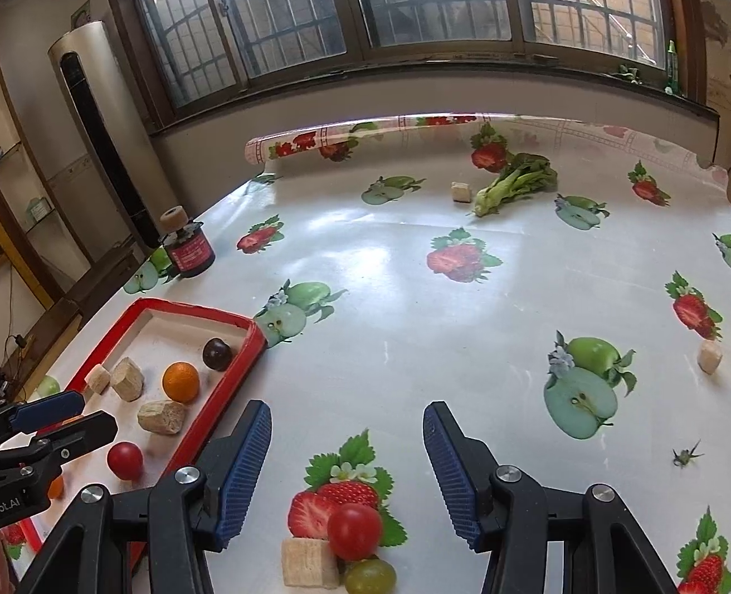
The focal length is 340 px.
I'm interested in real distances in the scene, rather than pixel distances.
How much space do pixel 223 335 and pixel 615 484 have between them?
35.0 cm

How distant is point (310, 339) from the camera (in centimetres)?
29.2

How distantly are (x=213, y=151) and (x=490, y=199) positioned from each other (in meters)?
1.751

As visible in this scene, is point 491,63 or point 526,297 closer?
point 526,297

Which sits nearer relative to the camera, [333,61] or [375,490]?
[375,490]

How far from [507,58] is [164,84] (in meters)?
1.885

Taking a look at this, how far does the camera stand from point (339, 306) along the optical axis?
1.038 ft

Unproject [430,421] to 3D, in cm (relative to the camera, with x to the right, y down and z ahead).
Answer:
(2.3, 4.3, 11.4)

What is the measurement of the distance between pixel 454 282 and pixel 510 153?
303mm

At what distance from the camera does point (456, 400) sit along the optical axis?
0.224 meters

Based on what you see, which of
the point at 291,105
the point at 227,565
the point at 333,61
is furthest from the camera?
the point at 291,105

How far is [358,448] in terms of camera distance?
0.692 feet

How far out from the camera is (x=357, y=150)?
0.557 metres

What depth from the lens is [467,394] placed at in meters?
0.225

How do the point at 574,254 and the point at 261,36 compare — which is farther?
the point at 261,36

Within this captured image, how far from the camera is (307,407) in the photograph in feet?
0.792

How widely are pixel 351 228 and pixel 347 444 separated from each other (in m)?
0.275

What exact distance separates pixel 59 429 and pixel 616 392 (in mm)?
347

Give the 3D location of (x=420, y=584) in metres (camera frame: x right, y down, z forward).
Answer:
(0.034, 0.157, 0.138)

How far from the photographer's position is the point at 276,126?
142.0 centimetres

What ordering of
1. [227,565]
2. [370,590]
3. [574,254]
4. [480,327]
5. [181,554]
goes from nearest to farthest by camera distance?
1. [181,554]
2. [370,590]
3. [227,565]
4. [480,327]
5. [574,254]

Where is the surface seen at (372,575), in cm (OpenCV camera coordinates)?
(0.6, 14.0, 13.2)

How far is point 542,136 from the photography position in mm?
438
